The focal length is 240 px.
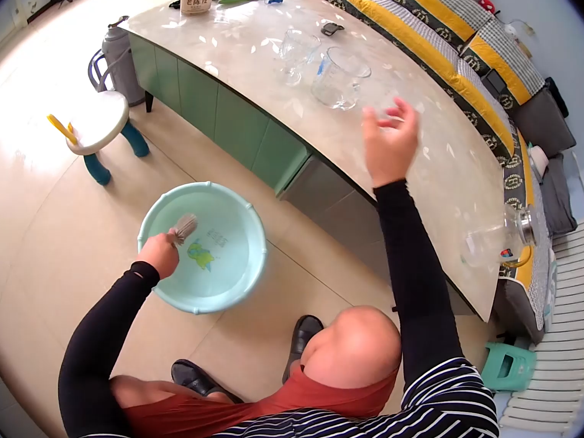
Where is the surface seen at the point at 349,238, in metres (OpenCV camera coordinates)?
(0.174, 0.057, 0.692)

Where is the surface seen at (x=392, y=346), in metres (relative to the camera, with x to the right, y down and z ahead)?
(0.154, 0.192, 0.295)

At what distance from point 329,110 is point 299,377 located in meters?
0.506

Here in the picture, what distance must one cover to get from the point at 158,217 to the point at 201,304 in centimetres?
26.0

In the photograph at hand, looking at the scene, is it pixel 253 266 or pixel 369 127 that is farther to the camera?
pixel 253 266

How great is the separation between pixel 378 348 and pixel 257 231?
42.5 cm

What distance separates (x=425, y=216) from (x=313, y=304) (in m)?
0.441

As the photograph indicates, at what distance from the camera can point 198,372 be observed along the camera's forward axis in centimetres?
54.3

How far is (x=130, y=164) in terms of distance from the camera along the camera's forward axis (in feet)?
2.036

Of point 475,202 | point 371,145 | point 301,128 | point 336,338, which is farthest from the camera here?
point 475,202

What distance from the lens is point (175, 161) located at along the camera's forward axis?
0.698 m

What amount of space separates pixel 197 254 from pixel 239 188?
0.248 metres

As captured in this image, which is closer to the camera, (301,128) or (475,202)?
(301,128)

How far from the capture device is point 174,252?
1.369ft

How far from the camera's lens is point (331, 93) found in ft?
1.353

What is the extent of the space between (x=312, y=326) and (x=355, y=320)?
15.23 inches

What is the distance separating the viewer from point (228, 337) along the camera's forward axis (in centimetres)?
64.3

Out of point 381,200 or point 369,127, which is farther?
point 381,200

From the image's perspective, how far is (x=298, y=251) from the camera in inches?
29.72

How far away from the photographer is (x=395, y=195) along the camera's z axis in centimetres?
33.4

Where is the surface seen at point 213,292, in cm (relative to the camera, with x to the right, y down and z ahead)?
(-20.8, 19.5, 58.0)

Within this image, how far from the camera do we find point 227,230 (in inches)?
27.18

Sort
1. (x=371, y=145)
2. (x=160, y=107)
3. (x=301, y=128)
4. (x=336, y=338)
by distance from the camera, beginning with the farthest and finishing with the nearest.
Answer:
(x=160, y=107) > (x=301, y=128) > (x=336, y=338) > (x=371, y=145)
